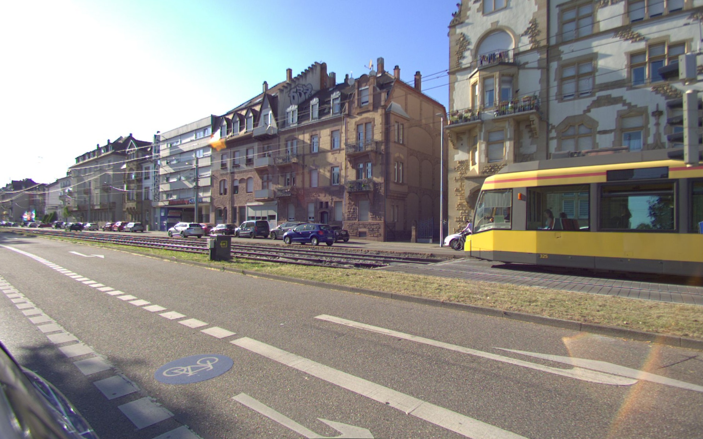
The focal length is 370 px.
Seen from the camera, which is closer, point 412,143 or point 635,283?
point 635,283

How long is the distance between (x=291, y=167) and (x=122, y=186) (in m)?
51.3

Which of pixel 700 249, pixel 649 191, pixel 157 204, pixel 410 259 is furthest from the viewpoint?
pixel 157 204

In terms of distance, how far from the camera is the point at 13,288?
846cm

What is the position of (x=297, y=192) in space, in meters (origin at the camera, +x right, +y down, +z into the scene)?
(-5.09, -2.70, 38.66)

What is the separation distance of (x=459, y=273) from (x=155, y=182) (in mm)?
60836

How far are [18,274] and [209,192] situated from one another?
41569 mm

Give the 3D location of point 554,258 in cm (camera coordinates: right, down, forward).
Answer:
(589, 110, 1030)

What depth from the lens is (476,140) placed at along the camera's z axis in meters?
25.1

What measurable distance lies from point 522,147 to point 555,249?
52.2ft

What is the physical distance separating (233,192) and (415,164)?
24401mm

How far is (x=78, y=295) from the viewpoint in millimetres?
7533

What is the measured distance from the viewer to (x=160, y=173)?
60.8m

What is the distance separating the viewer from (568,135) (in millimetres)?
22810

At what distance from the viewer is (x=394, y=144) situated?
3213cm

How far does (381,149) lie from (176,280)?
24686mm

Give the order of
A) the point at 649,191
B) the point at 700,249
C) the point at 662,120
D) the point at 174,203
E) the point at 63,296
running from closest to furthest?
1. the point at 63,296
2. the point at 700,249
3. the point at 649,191
4. the point at 662,120
5. the point at 174,203

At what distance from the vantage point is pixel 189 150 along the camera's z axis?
5451 cm

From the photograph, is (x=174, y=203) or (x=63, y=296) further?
(x=174, y=203)

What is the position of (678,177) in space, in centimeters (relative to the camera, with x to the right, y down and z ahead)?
(795, -95, 873)

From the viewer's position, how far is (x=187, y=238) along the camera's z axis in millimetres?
33600

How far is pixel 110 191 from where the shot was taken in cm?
7668
